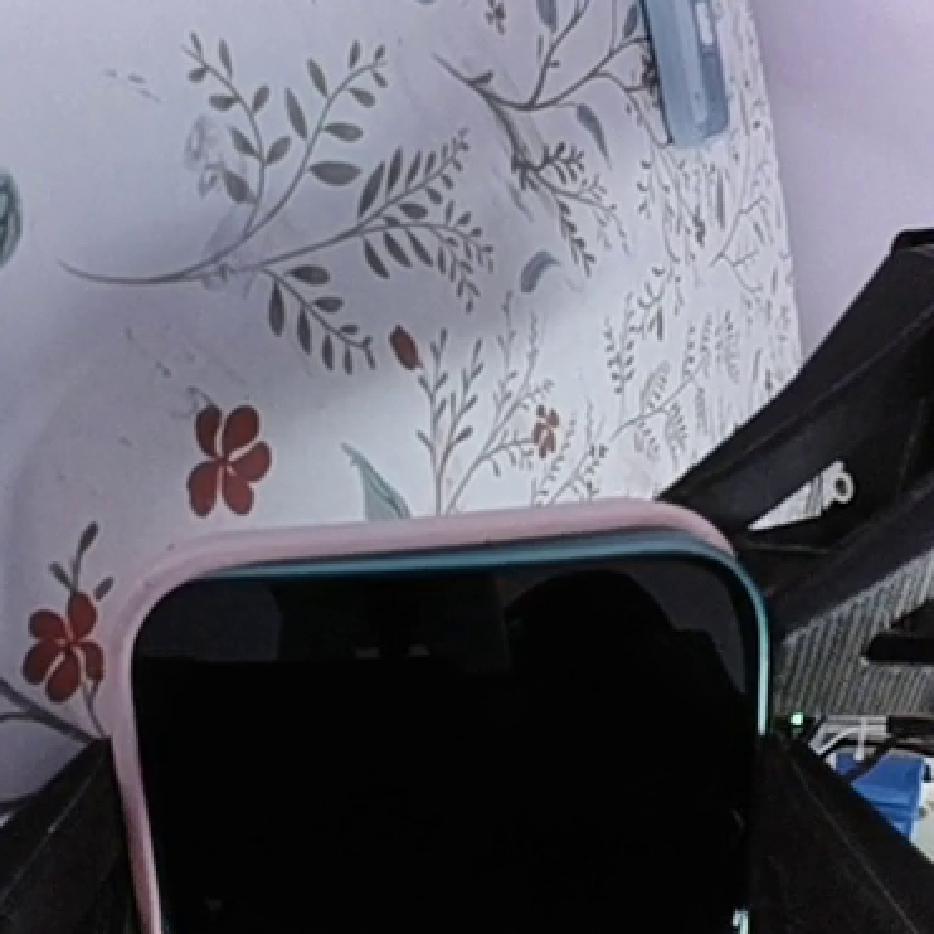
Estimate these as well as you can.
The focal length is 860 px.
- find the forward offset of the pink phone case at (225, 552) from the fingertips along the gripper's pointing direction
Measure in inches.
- 0.2 in.
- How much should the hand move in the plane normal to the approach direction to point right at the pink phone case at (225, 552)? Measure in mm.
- Left by 23 mm; up by 33 mm.
